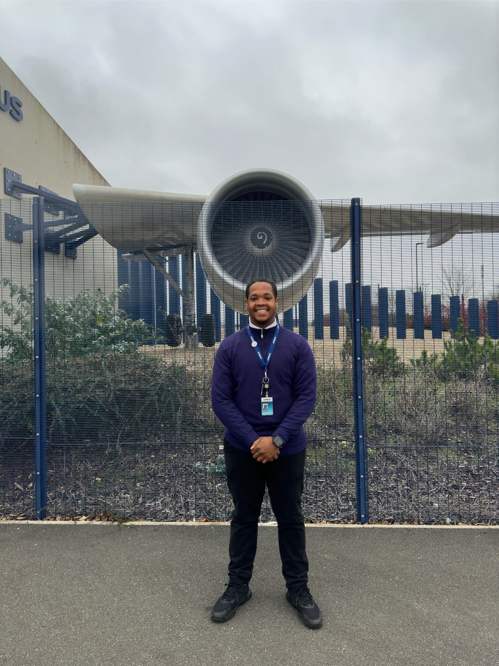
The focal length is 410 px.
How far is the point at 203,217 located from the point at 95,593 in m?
2.59

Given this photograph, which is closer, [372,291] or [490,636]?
[490,636]

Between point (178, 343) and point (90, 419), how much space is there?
3.16 ft

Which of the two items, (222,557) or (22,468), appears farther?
(22,468)

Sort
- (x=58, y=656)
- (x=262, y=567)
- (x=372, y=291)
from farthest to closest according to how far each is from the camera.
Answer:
(x=372, y=291) > (x=262, y=567) > (x=58, y=656)

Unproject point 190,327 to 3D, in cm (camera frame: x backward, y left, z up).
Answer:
(-317, 46, 4)

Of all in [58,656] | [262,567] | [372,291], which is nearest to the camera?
[58,656]

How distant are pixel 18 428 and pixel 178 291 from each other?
1.81 metres

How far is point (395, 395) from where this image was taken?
3285 millimetres

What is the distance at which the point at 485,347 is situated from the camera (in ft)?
10.6

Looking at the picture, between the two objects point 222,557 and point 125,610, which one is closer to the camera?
point 125,610

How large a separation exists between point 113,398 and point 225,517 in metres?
1.28

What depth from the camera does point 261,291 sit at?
2154 millimetres

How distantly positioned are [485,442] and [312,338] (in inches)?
67.3

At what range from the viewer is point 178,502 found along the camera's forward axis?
133 inches

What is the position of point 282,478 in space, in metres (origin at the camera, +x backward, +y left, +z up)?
(-2.14, -0.17, -0.76)

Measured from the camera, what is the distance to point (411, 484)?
358cm

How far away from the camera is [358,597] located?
2293 mm

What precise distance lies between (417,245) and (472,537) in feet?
6.94

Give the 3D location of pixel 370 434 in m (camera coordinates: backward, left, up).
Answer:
(-3.57, -1.05, -0.88)

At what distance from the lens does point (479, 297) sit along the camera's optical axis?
3066mm

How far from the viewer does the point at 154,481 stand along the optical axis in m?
3.57

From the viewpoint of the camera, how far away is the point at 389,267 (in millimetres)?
3035
